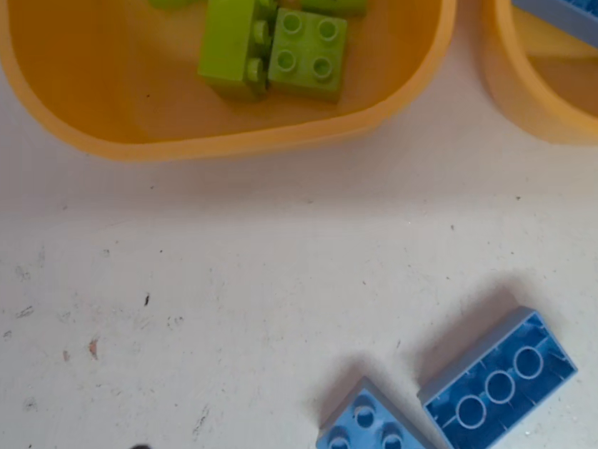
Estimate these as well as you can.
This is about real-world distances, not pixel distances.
[request] Compute the norm of the vector from pixel (x=592, y=416) to pixel (x=543, y=345).
[reply] The segment joining pixel (x=592, y=416) and pixel (x=543, y=345) has a length of 4.8 cm.
[request] please estimate depth for pixel (x=543, y=345)
[reply] The distance between the lens and pixel (x=543, y=345) is 20.2 cm.
[request] Checking: how far is pixel (x=88, y=367) from my camera right now?
[reply] Judging by eye, pixel (x=88, y=367) is 24.7 cm from the camera.
[request] From where this photo was taken, how far away is pixel (x=267, y=442)?
[reply] The estimated depth of pixel (x=267, y=442) from the camera is 23.4 cm.
[request] Please report the distance between the lens and pixel (x=267, y=387).
[reply] The image puts pixel (x=267, y=387) at a depth of 23.5 cm.
[request] Pixel (x=333, y=221) is how far from the camera?
[reply] The depth of pixel (x=333, y=221) is 23.5 cm.
[request] I want to know how far pixel (x=333, y=221) is from pixel (x=88, y=367).
[reply] Going straight from pixel (x=333, y=221) to pixel (x=88, y=367) covers 12.8 cm.
[request] Now find how far pixel (x=71, y=7) is from pixel (x=267, y=442).
[reply] The segment joining pixel (x=267, y=442) and pixel (x=71, y=7) has a length of 19.9 cm.
